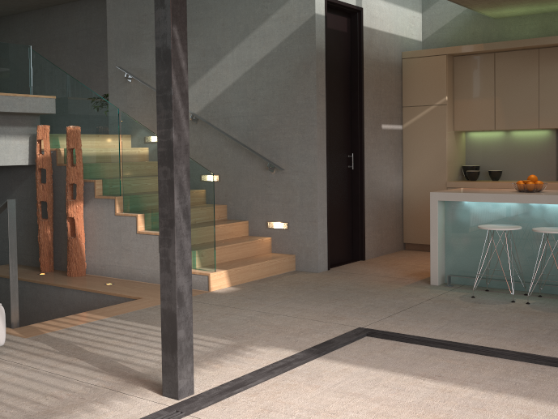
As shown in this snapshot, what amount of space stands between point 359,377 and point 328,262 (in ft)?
12.0

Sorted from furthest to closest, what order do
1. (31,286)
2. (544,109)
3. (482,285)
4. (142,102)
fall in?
(142,102) → (544,109) → (31,286) → (482,285)

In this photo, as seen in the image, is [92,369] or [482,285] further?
[482,285]

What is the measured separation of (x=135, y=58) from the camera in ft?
30.0

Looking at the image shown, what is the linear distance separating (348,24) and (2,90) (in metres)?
3.98

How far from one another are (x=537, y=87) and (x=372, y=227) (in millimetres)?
2545

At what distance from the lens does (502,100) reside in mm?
8724

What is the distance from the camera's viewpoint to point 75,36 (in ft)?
45.5

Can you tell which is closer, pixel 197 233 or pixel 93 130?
pixel 197 233

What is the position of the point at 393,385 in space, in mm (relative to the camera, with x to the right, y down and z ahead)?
(648, 997, 4129)

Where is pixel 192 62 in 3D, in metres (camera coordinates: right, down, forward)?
(-1.05, -1.78, 8.59)

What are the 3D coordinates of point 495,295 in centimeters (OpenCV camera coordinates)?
(193, 76, 648)

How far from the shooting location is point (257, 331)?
5.28m

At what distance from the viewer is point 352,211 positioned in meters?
8.56

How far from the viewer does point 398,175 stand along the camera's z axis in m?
9.24

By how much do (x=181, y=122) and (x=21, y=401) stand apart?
1721 millimetres

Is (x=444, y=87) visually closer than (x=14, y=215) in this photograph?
No

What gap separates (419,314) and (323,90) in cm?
295

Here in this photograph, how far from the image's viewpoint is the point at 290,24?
25.3ft

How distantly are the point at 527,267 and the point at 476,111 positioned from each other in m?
2.90

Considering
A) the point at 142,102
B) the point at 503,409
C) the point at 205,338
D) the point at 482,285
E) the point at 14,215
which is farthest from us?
the point at 142,102

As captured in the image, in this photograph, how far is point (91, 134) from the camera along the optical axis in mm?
7768

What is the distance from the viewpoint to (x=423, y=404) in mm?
3817
